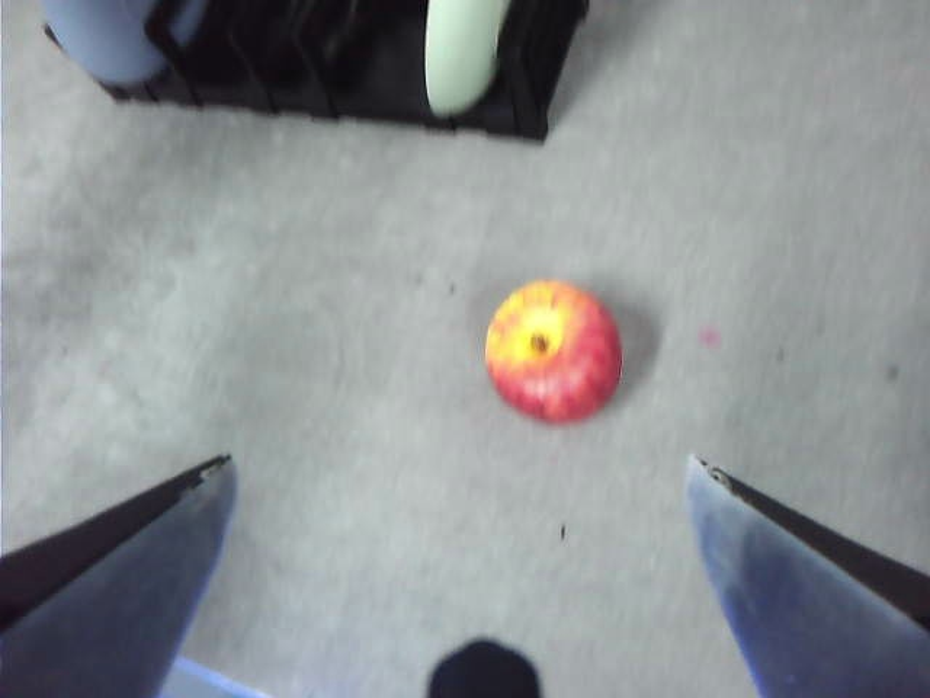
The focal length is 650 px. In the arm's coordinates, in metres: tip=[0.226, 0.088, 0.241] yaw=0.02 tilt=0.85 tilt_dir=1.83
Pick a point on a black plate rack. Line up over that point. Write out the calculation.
Black plate rack: at (327, 58)
Spot straight below the gripper: (588, 588)
Offset right in the image ≈ -0.163 m
Offset up in the image ≈ 0.363 m
Image right, in the arm's axes = (cos(yaw), sin(yaw)) = (cos(0.02), sin(0.02)) = (1.000, 0.020)
Image up, in the arm's axes = (-sin(yaw), cos(yaw)) = (-0.020, 1.000)
Move = offset right · image right + offset up · image up = -0.163 · (1.000, 0.020) + 0.363 · (-0.020, 1.000) = (-0.170, 0.360) m
New position = tip + move = (0.226, 0.088) + (-0.170, 0.360) = (0.056, 0.448) m
Length of the move = √((-0.170)² + 0.360²) = 0.398 m
Lined up before moving (within 0.02 m)? 0.398 ≥ 0.02, so no
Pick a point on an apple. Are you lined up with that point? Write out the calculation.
Apple: at (554, 355)
Spot straight below the gripper: (588, 588)
Offset right in the image ≈ -0.004 m
Offset up in the image ≈ 0.102 m
Image right, in the arm's axes = (cos(yaw), sin(yaw)) = (cos(0.02), sin(0.02)) = (1.000, 0.020)
Image up, in the arm's axes = (-sin(yaw), cos(yaw)) = (-0.020, 1.000)
Move = offset right · image right + offset up · image up = -0.004 · (1.000, 0.020) + 0.102 · (-0.020, 1.000) = (-0.006, 0.102) m
New position = tip + move = (0.226, 0.088) + (-0.006, 0.102) = (0.220, 0.190) m
Length of the move = √((-0.006)² + 0.102²) = 0.102 m
Lined up (within 0.02 m)? 0.102 ≥ 0.02, so no
